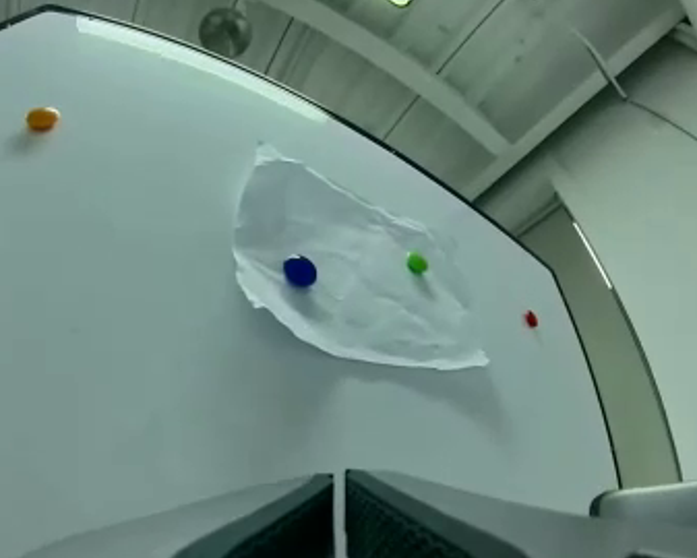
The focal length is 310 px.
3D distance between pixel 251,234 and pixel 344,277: 3.6 in.
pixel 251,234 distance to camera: 10.1 in.
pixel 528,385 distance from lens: 15.0 in.
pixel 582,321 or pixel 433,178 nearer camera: Pixel 433,178.
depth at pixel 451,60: 54.7 in.
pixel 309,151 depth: 15.4 in.
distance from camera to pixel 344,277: 11.4 in.
